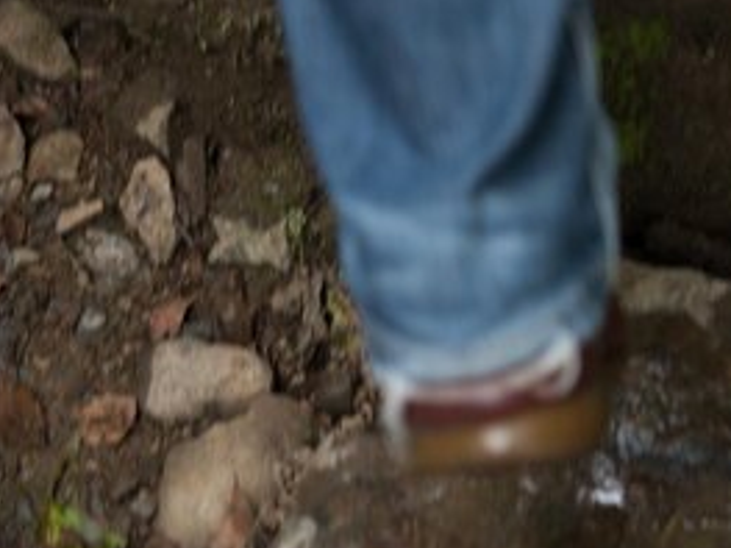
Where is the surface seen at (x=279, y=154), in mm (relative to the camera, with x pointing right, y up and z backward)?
(-131, 182, -2653)

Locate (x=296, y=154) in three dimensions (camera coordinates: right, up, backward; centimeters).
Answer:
(-11, 18, -265)

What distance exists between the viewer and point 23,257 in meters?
2.60

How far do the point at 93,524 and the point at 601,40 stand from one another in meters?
0.97

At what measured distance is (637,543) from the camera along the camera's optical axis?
6.89 ft

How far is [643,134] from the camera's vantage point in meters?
2.58

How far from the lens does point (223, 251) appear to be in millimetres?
2614

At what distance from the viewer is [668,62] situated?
8.17ft

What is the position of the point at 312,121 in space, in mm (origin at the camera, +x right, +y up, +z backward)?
(-41, 118, -1342)

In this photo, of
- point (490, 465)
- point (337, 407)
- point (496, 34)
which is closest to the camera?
point (496, 34)

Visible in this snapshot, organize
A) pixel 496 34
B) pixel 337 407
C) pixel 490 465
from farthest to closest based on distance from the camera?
1. pixel 337 407
2. pixel 490 465
3. pixel 496 34

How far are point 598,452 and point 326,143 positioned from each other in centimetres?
92

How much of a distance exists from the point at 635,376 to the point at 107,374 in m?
0.78

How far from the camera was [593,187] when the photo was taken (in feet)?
4.50

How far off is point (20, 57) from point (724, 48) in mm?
1062

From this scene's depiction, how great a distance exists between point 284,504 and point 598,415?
3.05 feet

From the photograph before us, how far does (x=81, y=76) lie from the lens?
8.79 feet

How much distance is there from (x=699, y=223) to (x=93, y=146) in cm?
96

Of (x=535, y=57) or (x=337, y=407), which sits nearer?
(x=535, y=57)

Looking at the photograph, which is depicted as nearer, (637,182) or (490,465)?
(490,465)

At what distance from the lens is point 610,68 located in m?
2.44

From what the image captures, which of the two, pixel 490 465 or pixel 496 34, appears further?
pixel 490 465

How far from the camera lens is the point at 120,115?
2.66 meters
